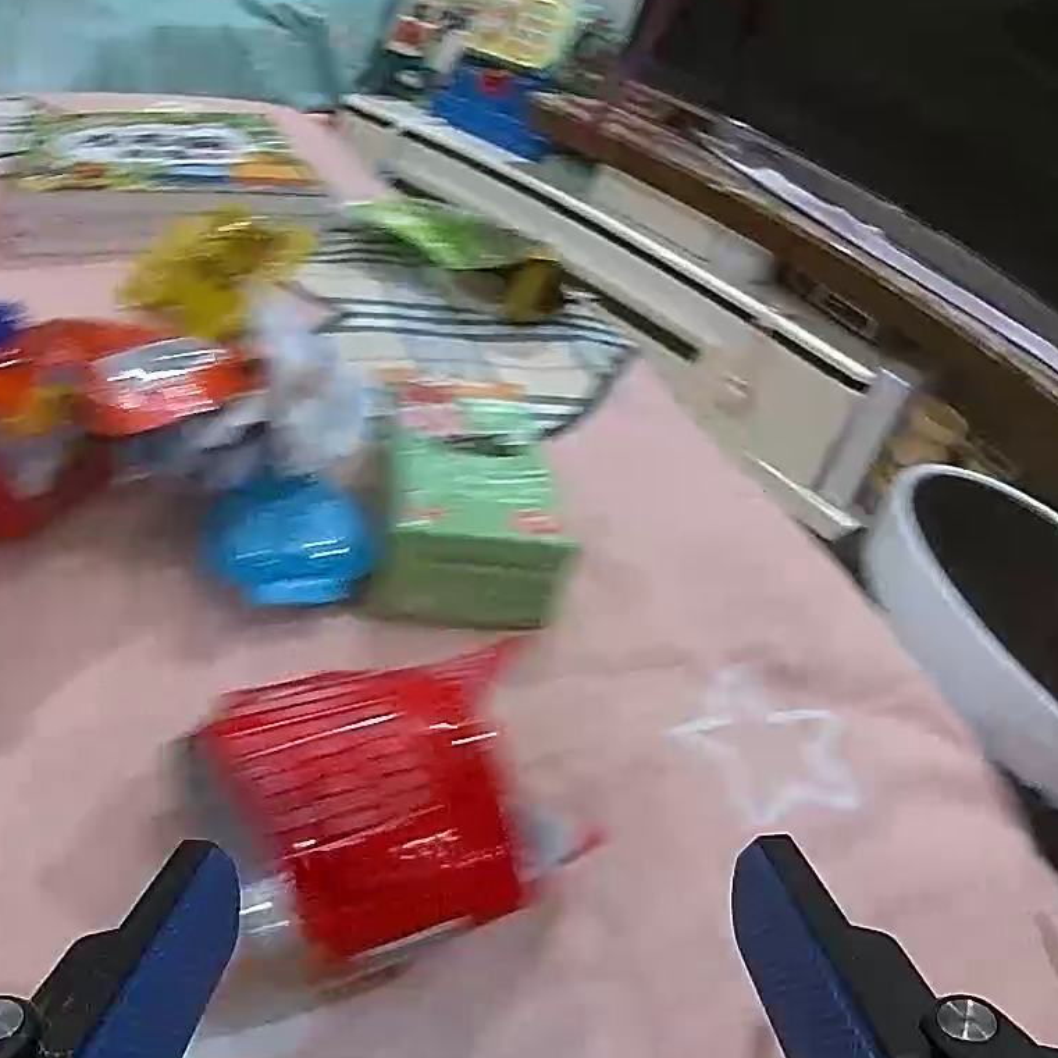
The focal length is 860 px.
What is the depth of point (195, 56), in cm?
126.1
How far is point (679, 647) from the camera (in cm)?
25.6
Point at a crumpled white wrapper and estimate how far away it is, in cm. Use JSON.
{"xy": [312, 383], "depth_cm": 20.7}
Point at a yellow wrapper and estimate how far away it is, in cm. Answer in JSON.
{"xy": [214, 264], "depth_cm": 27.8}
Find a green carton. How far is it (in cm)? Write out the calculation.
Pixel: (471, 535)
Edges: (385, 503), (561, 524)
Size in the image = √((561 - 385)² + (524 - 503)²) = 177 px
Actual size ≈ 4.8 cm
Distance from the camera = focal length · actual size / size in the image = 860 · 4.8 / 177 = 23.3 cm
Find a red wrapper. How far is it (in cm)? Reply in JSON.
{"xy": [381, 814], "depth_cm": 13.6}
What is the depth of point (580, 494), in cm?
30.0
